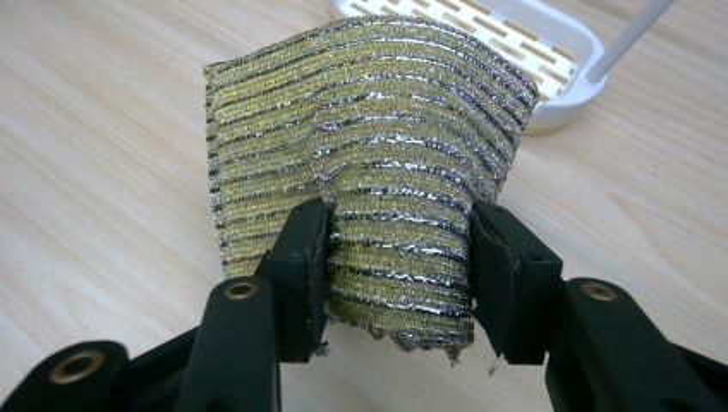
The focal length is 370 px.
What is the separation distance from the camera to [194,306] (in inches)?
6.86

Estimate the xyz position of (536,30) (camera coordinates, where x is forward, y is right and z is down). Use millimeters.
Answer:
(218, 102, -103)

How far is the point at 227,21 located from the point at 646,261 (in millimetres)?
273

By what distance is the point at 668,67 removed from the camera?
22.8 centimetres

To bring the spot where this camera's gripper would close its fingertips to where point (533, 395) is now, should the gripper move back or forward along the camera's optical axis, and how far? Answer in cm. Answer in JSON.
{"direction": "forward", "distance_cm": 5.0}

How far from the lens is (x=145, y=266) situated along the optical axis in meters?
0.180

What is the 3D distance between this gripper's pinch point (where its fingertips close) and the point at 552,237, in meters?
0.115

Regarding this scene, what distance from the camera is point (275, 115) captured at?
0.110 meters

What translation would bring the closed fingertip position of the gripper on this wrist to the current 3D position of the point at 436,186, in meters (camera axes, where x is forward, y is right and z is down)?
(-0.024, 0.009, -0.011)

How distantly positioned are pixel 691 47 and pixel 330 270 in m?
0.283

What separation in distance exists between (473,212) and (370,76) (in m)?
0.043

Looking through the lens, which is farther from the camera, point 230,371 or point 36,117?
point 36,117

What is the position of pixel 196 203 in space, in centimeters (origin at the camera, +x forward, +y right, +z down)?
(19.2, -8.6, -0.1)

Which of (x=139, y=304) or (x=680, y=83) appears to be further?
(x=680, y=83)

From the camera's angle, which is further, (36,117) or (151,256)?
(36,117)

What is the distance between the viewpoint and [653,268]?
0.183m

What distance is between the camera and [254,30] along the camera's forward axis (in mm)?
233

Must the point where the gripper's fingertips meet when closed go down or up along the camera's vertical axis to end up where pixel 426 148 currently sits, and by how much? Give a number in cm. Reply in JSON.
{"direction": "up", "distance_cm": 2.0}

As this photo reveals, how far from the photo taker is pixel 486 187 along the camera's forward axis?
104 millimetres

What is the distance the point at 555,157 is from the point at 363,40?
0.150 metres

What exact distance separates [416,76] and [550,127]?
0.140 m

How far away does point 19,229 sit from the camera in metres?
0.186

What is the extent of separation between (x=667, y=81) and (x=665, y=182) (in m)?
0.070

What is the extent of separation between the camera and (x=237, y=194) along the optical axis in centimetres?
11.6

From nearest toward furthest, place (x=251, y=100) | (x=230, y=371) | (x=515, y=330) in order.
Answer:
1. (x=230, y=371)
2. (x=515, y=330)
3. (x=251, y=100)

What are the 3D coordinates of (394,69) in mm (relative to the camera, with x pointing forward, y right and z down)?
(96, 8, -35)

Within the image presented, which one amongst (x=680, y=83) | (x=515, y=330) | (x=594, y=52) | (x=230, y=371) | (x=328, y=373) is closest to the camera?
(x=230, y=371)
